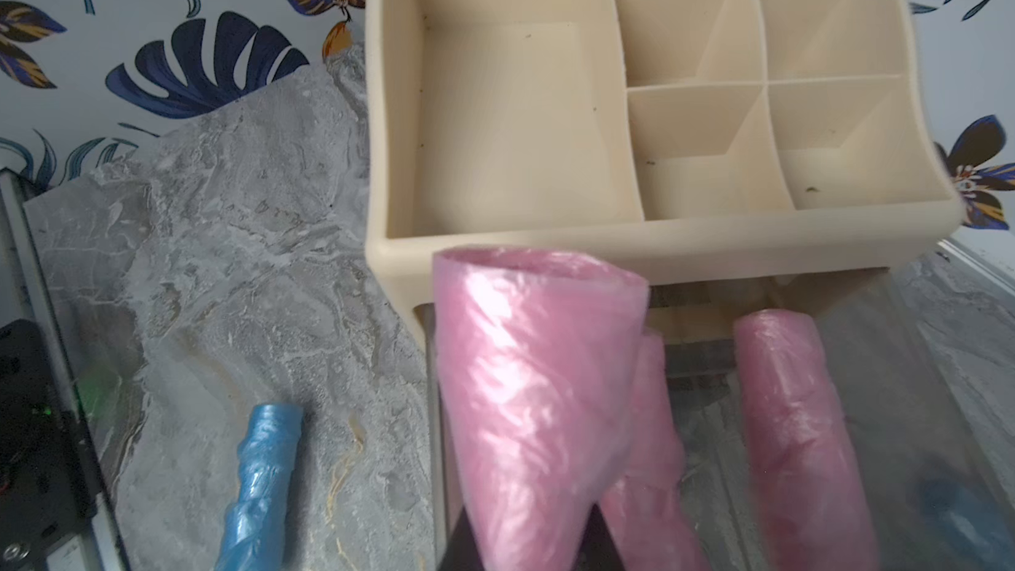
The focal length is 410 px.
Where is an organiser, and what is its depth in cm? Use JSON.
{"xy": [689, 86], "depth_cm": 15.0}
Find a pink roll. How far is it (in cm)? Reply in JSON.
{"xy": [807, 488], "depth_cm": 16.0}
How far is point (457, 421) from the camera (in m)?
0.071
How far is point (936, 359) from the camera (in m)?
0.377
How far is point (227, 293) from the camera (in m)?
0.392
